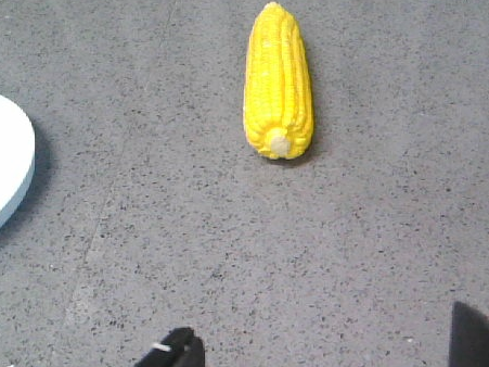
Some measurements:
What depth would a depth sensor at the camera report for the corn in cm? roughly 37.9 cm
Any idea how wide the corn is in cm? roughly 5.0 cm
